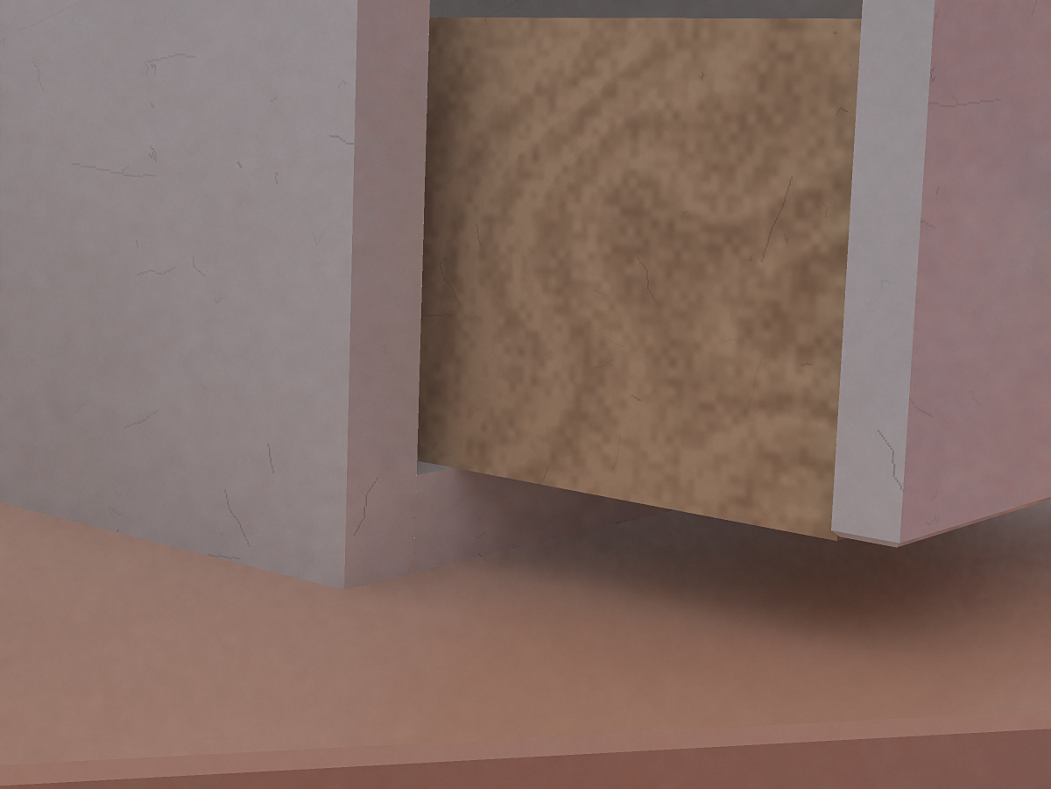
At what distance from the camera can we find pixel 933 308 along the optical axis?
301mm

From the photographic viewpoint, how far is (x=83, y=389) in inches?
15.00

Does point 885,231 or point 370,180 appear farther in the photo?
point 370,180

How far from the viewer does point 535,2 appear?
0.598m

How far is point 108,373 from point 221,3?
0.247 feet

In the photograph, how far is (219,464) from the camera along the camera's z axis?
0.358 metres

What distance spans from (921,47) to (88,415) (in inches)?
6.96

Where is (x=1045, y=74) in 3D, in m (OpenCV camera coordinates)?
(0.084, -0.052, 0.322)

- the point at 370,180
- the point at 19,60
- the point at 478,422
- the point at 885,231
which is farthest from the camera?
the point at 19,60

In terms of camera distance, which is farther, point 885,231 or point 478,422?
point 478,422

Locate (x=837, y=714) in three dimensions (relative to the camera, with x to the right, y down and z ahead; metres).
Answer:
(0.044, 0.045, 0.281)

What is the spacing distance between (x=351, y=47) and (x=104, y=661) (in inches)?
4.26

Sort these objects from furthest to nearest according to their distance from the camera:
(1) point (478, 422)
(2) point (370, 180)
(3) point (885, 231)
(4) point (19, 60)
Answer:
(4) point (19, 60) → (1) point (478, 422) → (2) point (370, 180) → (3) point (885, 231)

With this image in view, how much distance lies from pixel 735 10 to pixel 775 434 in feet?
0.865

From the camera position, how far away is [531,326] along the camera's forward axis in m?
0.346

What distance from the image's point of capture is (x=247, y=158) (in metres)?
0.346

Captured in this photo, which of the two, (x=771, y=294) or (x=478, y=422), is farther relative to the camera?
(x=478, y=422)

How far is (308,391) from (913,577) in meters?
0.117

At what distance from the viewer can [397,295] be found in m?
0.342

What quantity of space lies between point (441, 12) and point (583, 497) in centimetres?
27.2

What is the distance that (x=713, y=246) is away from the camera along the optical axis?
321 millimetres

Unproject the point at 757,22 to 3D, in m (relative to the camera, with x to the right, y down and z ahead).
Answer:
(0.036, -0.059, 0.312)

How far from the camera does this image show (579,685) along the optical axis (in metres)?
0.290
